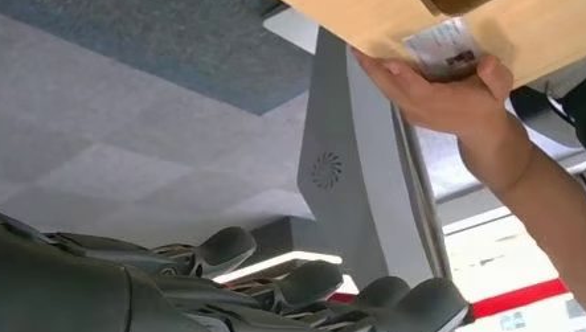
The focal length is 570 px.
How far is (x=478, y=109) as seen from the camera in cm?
50.9

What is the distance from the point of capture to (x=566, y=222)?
679 millimetres

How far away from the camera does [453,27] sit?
44.4 cm

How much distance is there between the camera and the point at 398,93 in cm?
48.8
